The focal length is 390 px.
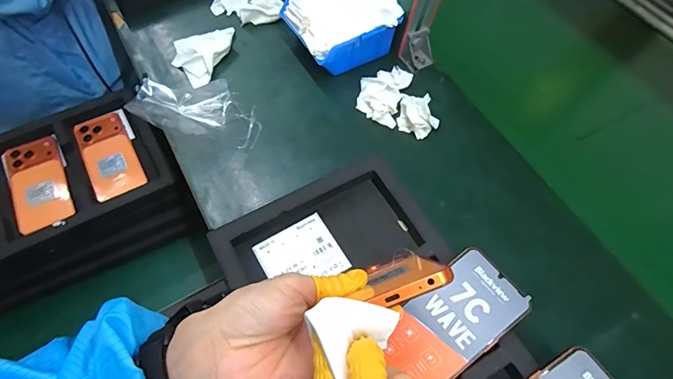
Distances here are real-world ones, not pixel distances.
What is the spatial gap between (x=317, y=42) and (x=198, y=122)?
0.191 m

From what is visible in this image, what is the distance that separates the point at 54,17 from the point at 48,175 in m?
0.292

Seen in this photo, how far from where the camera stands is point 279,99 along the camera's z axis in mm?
538

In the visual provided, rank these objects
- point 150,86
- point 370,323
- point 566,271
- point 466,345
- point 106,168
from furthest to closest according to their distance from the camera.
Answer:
1. point 106,168
2. point 150,86
3. point 566,271
4. point 466,345
5. point 370,323

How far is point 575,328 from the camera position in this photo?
42.4 cm

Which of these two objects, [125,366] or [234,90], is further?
[234,90]

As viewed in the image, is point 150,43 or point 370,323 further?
point 150,43

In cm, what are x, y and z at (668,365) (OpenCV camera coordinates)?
(32.4, 17.2, 41.6)

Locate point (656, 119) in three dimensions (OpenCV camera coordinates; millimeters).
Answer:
(904, -200, 1187)

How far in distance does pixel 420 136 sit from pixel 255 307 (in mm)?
349

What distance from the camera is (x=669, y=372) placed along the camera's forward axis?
1.357 feet

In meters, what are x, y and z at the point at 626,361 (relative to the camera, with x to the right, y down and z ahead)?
(0.283, 0.169, 0.414)

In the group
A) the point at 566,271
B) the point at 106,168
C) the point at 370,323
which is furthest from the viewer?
the point at 106,168

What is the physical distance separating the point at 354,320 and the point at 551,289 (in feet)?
1.013

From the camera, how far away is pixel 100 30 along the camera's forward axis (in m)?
0.714

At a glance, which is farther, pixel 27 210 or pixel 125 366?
pixel 27 210

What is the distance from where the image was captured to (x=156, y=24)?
1.918ft

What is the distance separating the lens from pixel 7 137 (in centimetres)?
57.7

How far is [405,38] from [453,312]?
37.0 centimetres

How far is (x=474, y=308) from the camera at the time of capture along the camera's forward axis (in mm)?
384

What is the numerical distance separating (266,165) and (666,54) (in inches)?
48.32

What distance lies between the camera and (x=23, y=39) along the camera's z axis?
61.3 centimetres

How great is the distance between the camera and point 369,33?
51.4 cm
